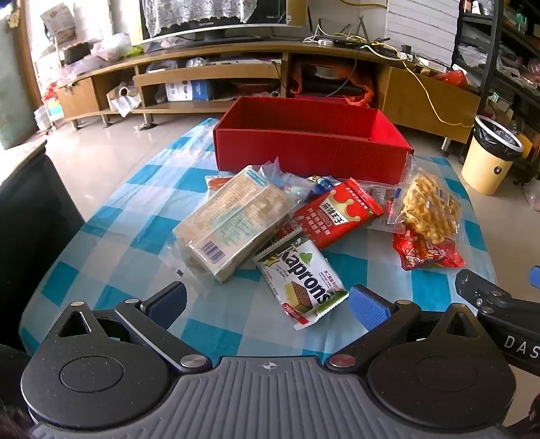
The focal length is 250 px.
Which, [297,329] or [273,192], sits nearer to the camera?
[297,329]

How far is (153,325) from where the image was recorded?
0.253 ft

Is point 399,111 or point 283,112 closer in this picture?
point 283,112

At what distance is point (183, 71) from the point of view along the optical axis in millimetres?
855

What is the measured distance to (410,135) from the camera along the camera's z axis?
1.06m

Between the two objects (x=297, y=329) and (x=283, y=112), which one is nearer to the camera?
(x=297, y=329)

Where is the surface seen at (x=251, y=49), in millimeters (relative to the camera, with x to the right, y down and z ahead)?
(-67, -673, 780)

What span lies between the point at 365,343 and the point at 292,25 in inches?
46.37

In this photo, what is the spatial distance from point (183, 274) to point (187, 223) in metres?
0.05

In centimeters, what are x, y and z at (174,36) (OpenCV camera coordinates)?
(-51.9, -105.1, 102.0)

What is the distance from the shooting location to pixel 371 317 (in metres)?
0.11

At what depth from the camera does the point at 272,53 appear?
82.1cm

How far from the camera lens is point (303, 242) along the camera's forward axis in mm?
238

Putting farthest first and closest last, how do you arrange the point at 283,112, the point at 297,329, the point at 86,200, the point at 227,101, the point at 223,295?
the point at 227,101 > the point at 86,200 > the point at 283,112 > the point at 223,295 > the point at 297,329

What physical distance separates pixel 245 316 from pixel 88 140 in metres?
1.51

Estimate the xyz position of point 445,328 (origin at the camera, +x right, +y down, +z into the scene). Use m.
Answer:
(0.061, 0.034, 0.067)

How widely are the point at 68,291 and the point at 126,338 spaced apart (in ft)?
0.76

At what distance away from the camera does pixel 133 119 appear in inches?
47.78

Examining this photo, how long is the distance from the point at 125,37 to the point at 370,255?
1.60 m

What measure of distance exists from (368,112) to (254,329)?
429mm

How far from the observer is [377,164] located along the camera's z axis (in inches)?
12.69

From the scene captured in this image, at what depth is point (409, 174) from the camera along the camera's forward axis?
252 mm

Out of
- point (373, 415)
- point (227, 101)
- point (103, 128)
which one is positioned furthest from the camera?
point (103, 128)
